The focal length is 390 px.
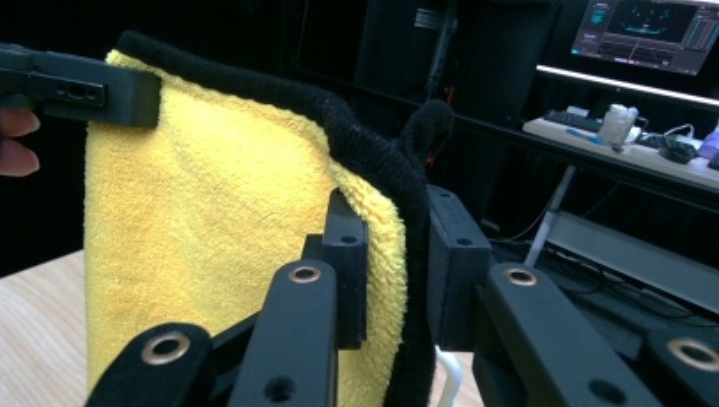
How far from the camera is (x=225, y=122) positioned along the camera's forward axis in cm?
15.0

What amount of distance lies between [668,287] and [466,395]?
4.554ft

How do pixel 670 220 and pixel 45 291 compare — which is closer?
pixel 45 291

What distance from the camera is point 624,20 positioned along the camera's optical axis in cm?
151.6

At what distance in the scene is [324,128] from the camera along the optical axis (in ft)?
0.36

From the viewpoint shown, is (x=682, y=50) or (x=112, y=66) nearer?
(x=112, y=66)

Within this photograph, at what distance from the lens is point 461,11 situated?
1.86 meters

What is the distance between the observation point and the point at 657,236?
164.3cm

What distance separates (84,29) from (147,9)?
17.0cm

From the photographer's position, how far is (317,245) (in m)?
0.09

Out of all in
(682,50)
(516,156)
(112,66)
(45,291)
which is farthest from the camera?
(516,156)

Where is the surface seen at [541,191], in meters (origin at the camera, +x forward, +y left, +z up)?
(1.874, -0.885, 0.056)

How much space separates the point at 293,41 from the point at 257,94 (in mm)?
1406

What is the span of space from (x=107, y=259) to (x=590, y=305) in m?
1.86

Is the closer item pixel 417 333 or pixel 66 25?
pixel 417 333

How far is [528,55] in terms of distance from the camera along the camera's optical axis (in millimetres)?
1419

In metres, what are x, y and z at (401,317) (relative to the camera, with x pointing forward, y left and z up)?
(0.086, -0.009, -0.025)

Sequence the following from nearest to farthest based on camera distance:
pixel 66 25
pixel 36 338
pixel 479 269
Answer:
pixel 479 269 → pixel 36 338 → pixel 66 25

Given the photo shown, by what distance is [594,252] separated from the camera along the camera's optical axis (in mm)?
1486

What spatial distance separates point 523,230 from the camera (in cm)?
195.6

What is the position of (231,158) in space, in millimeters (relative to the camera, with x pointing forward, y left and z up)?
(140, 47, 16)

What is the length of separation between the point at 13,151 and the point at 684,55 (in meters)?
1.93

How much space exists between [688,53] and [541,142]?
3.095ft
